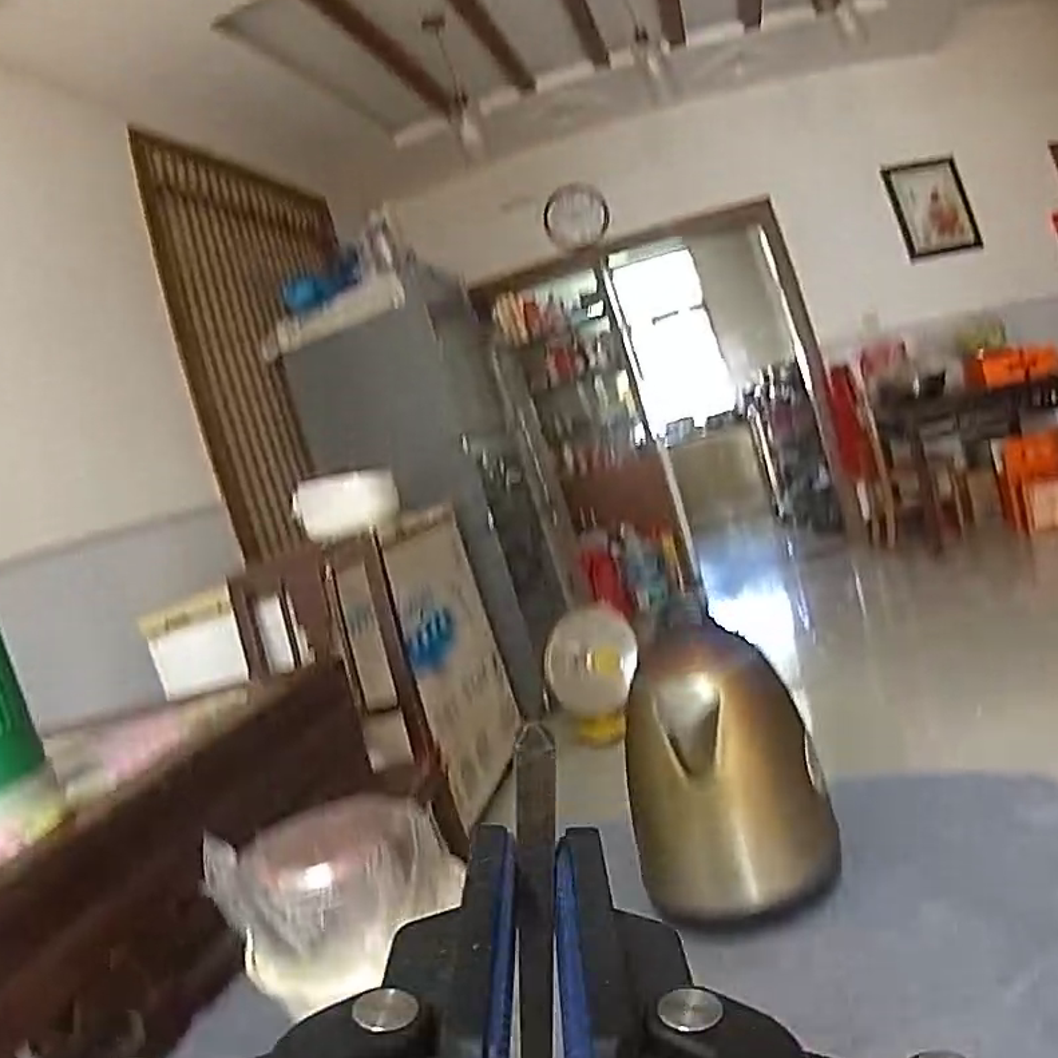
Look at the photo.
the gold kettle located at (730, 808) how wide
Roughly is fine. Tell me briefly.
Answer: 14cm, roughly.
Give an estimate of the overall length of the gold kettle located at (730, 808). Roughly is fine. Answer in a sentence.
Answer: It measures roughly 22cm.
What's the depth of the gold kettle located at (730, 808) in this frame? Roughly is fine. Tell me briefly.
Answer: About 55cm.
